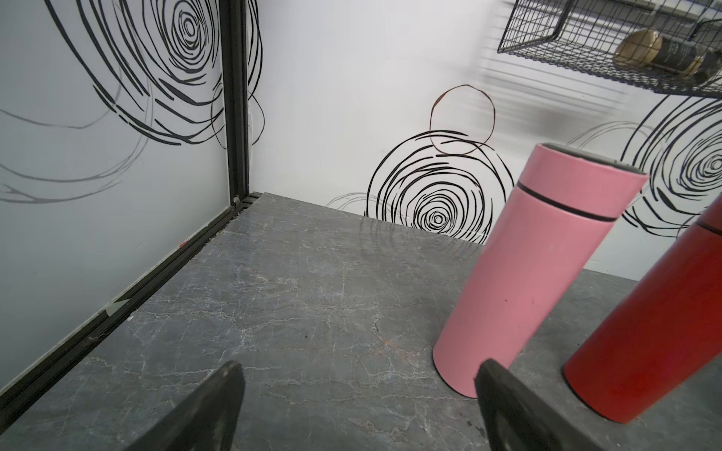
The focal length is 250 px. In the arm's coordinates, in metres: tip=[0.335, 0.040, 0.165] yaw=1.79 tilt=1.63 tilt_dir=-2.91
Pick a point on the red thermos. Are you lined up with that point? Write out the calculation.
Red thermos: pixel (644, 332)
Going straight down, the gripper lands: below the picture
Offset right in the picture ≈ 0.273 m
Offset up in the picture ≈ 0.107 m
Picture right, in the arm's axes = (cos(yaw), sin(yaw)) = (cos(1.79), sin(1.79)) = (-0.217, 0.976)
Picture up, in the arm's axes = (-sin(yaw), cos(yaw)) = (-0.976, -0.217)
Move = offset right * picture right + offset up * picture up = 0.273 * (-0.217, 0.976) + 0.107 * (-0.976, -0.217) = (-0.164, 0.243) m
Target = tip + move = (0.335, 0.040) + (-0.164, 0.243) = (0.171, 0.283) m
Length of the move = sqrt((-0.164)^2 + 0.243^2) = 0.293 m
Lined up (within 0.02 m)? 0.293 >= 0.02, so no
